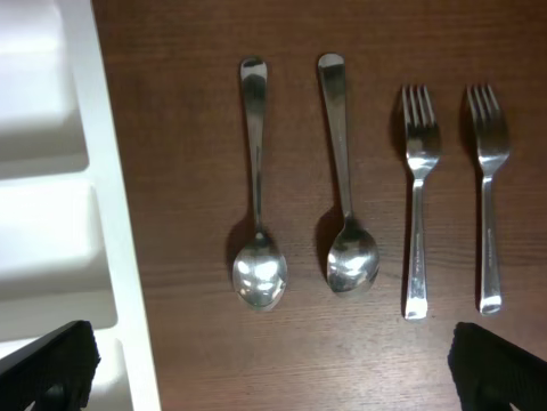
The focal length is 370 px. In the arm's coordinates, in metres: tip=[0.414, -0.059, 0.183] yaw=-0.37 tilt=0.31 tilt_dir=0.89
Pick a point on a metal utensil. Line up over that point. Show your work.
Metal utensil: at (261, 266)
Where the gripper would land: (245, 217)
Error right in the image ≈ 0.011 m
Error up in the image ≈ -0.037 m
Image right, in the arm's axes = (cos(yaw), sin(yaw)) = (cos(-0.37), sin(-0.37)) = (0.932, -0.362)
Image up, in the arm's axes = (-sin(yaw), cos(yaw)) = (0.362, 0.932)
Move = error right × image right + error up × image up = 0.011 × (0.932, -0.362) + (-0.037) × (0.362, 0.932) = (-0.003, -0.038) m
Goal = tip + move = (0.414, -0.059) + (-0.003, -0.038) = (0.411, -0.097) m
Distance to move = √((-0.003)² + (-0.038)²) = 0.038 m
Lined up already (within 0.02 m)? 0.038 ≥ 0.02, so no
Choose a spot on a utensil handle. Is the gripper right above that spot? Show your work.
Utensil handle: at (332, 69)
Where the gripper would land: (245, 217)
Error right in the image ≈ 0.064 m
Error up in the image ≈ 0.109 m
Image right, in the arm's axes = (cos(yaw), sin(yaw)) = (cos(-0.37), sin(-0.37)) = (0.932, -0.362)
Image up, in the arm's axes = (-sin(yaw), cos(yaw)) = (0.362, 0.932)
Move = error right × image right + error up × image up = 0.064 × (0.932, -0.362) + 0.109 × (0.362, 0.932) = (0.099, 0.078) m
Goal = tip + move = (0.414, -0.059) + (0.099, 0.078) = (0.513, 0.019) m
Distance to move = √(0.099² + 0.078²) = 0.126 m
Lined up (within 0.02 m)? 0.126 ≥ 0.02, so no
